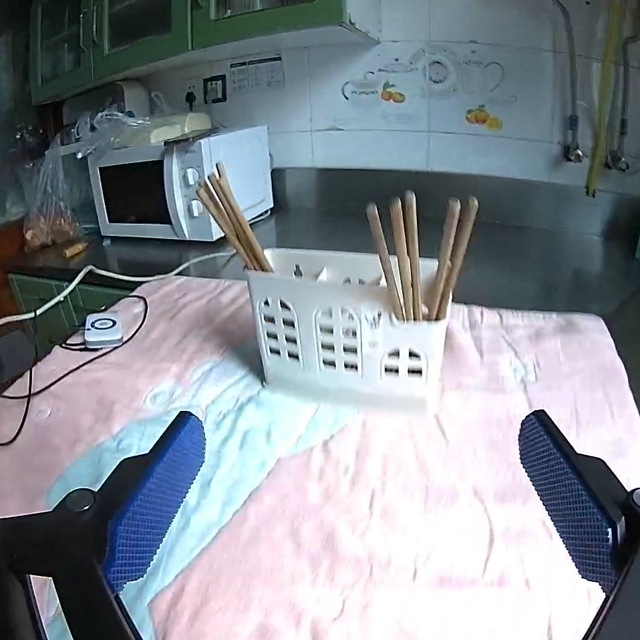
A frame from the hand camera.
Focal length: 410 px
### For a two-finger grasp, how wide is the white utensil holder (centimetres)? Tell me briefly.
About 18.9 cm, judging by the image.

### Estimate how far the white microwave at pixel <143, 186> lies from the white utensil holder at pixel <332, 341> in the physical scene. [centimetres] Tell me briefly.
Around 79.7 cm, point to point.

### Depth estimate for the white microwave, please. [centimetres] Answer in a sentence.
The depth is 90.3 cm.

